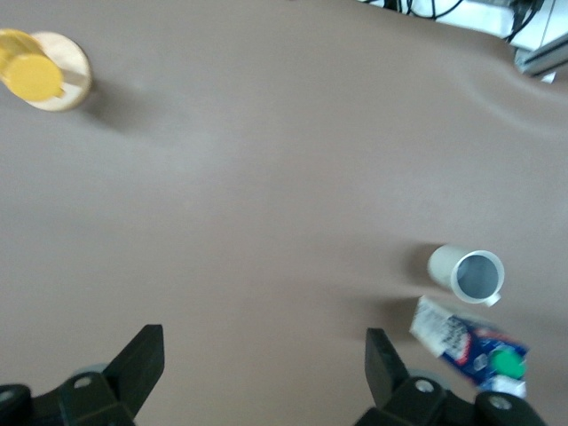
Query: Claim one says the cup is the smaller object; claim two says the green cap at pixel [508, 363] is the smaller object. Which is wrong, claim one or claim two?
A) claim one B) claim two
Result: A
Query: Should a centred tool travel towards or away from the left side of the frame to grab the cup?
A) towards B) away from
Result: B
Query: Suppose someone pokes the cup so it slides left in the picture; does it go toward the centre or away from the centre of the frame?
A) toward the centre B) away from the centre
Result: A
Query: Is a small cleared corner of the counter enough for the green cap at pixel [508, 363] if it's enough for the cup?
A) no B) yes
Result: B
